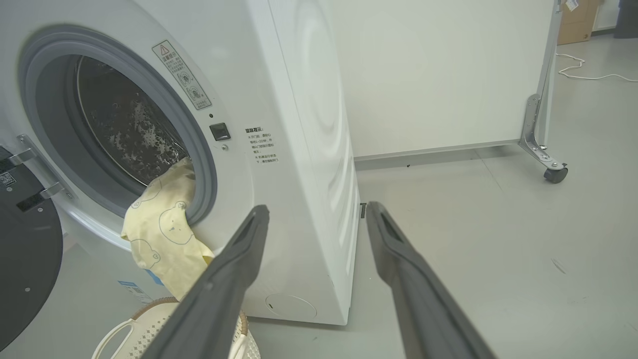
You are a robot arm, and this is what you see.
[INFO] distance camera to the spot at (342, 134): 600 mm
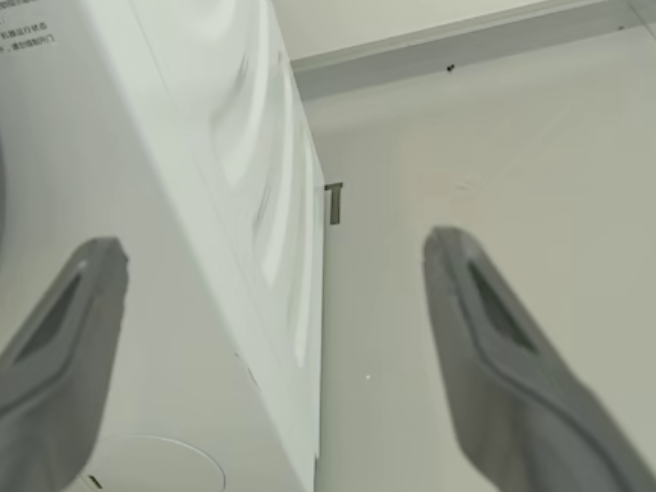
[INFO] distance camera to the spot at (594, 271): 756 mm
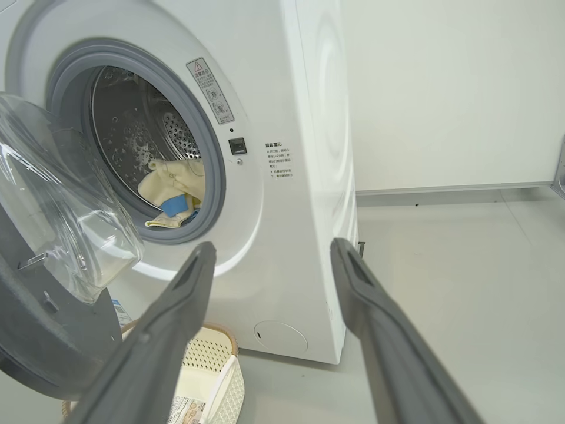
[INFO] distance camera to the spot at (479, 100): 843 mm
